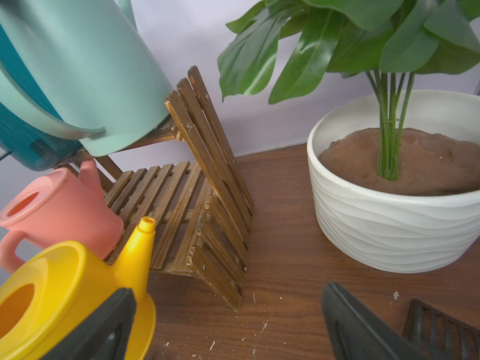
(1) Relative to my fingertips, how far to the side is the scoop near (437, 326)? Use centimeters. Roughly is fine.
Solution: 25 right
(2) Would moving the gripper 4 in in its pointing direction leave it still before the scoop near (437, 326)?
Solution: no
